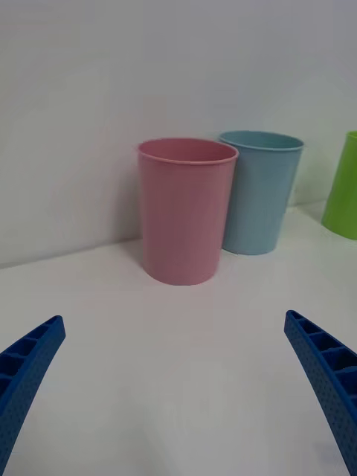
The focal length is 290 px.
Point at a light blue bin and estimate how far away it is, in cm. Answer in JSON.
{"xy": [264, 172], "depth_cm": 51.2}
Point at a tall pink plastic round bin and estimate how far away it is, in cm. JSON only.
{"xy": [184, 197], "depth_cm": 42.9}
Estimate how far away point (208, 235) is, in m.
0.48
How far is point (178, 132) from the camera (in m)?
0.57
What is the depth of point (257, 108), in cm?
62.6
